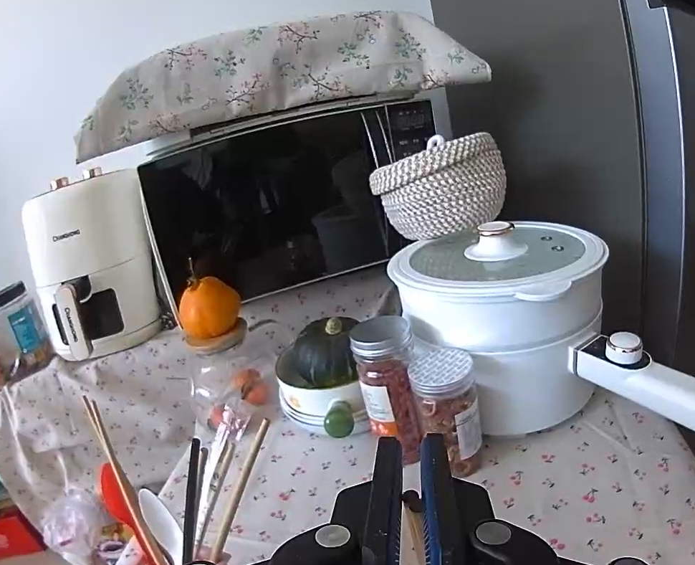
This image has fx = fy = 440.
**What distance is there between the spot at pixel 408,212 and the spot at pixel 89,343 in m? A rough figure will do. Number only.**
0.51

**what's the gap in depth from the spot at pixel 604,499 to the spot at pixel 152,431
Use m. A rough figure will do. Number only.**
0.37

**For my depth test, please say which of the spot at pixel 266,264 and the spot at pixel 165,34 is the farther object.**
spot at pixel 165,34

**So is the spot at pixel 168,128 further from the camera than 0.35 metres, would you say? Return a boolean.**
True

